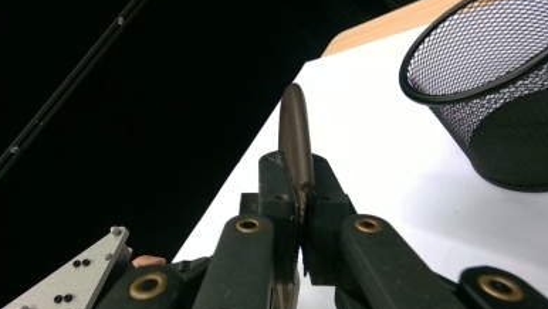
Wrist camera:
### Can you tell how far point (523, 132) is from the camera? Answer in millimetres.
164

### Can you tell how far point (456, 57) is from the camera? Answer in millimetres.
211

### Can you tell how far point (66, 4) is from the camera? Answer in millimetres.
962

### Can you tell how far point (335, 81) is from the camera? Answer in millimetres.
479

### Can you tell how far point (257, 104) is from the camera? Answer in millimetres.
1395

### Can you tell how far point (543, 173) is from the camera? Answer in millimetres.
183

